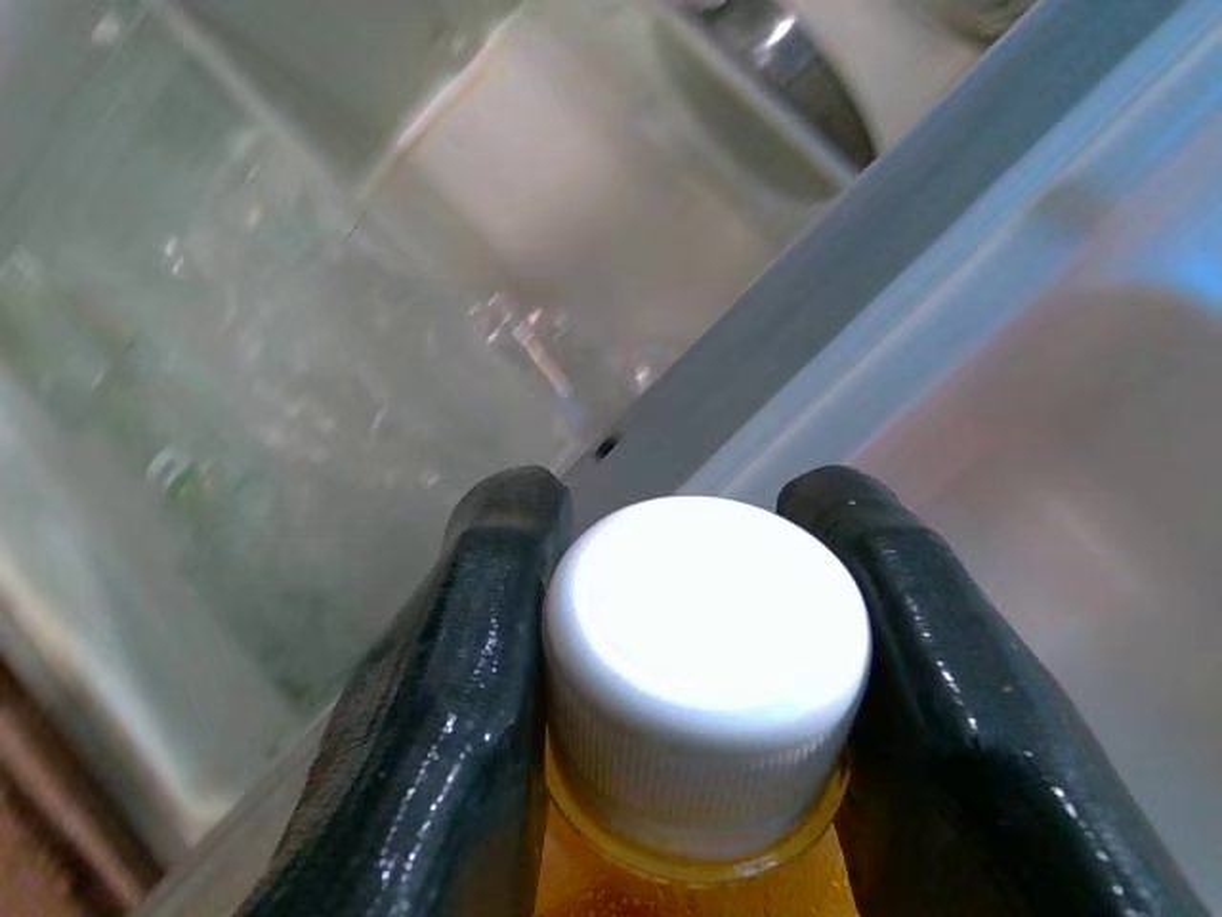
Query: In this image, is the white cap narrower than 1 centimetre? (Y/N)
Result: N.
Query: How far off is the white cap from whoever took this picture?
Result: I'd say 6.4 centimetres.
